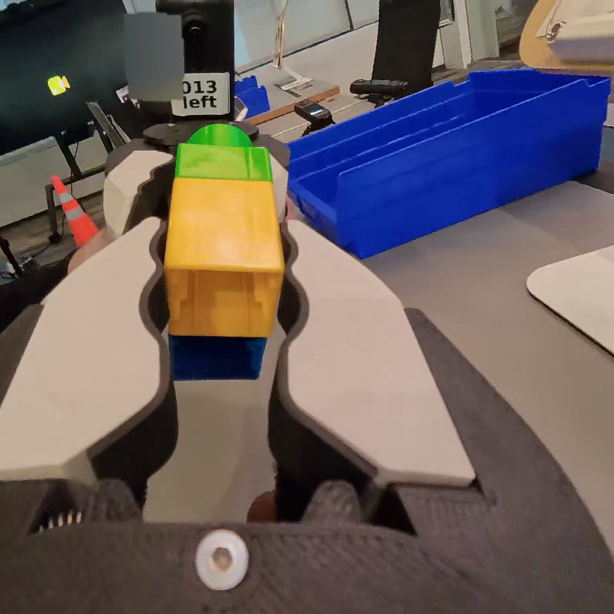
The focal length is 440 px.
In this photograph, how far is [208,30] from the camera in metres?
0.230

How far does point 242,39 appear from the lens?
4.515 metres

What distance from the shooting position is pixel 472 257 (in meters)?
0.434

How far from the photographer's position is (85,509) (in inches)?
2.52

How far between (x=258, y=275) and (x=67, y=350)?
5.2 cm

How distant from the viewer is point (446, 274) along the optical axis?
1.386 feet

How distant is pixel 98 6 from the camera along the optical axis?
10.223ft

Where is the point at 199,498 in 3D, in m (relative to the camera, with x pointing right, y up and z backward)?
(-0.070, -0.117, -0.285)

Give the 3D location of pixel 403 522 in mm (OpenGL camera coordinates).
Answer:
(12, -28, -68)

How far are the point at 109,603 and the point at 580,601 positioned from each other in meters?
0.053

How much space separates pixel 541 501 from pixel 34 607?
6.5 cm

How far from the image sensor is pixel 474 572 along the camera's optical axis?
0.062 meters

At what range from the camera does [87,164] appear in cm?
418.2

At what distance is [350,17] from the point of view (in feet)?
15.618

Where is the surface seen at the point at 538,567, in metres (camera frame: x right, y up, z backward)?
(0.027, -0.030, -0.064)
